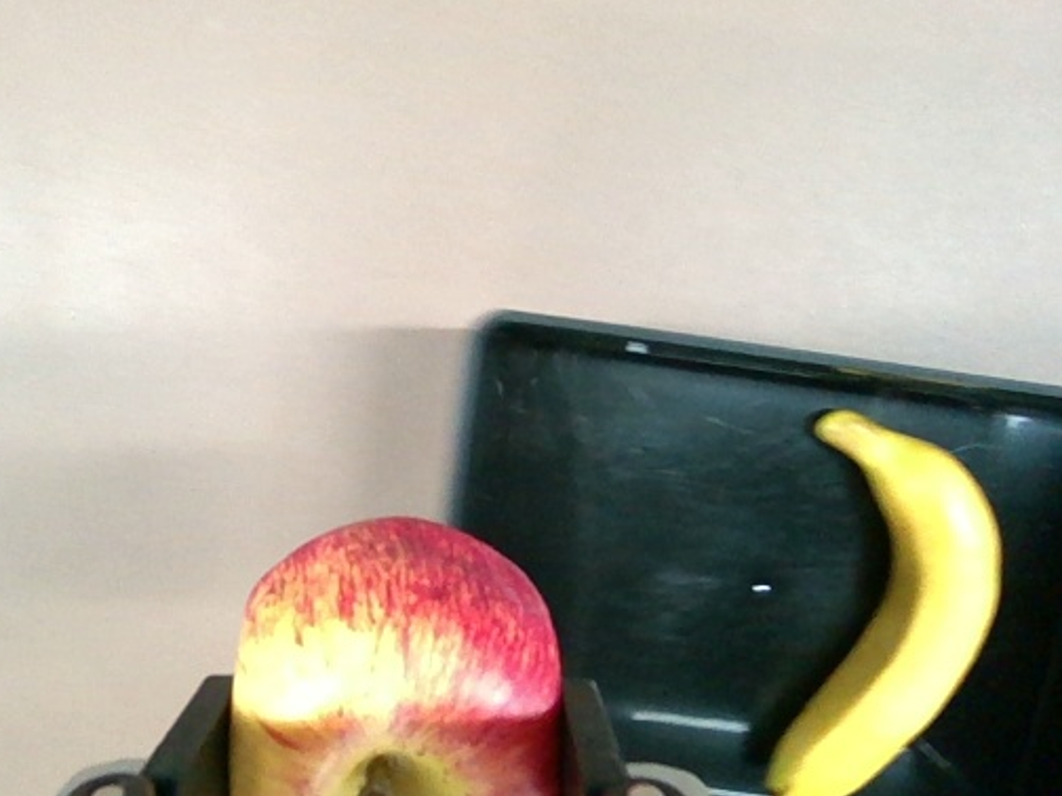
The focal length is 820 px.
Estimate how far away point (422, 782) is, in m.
0.138
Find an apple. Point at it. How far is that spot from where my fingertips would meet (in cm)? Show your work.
Where the fingertips would meet: at (397, 743), depth ~ 16.4 cm
Apple: at (392, 746), depth ~ 13.3 cm
Ahead = object depth - fingertip depth = 13.3 - 16.4 = -3.1 cm
Right of the fingertips ~ 0.1 cm
Down from the fingertips ~ -1.1 cm
Distance = sqrt(ahead**2 + right**2 + down**2) = sqrt((-3.1)**2 + 0.1**2 + (-1.1)**2) = 3.3 cm
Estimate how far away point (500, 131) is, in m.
0.366
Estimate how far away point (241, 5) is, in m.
0.361
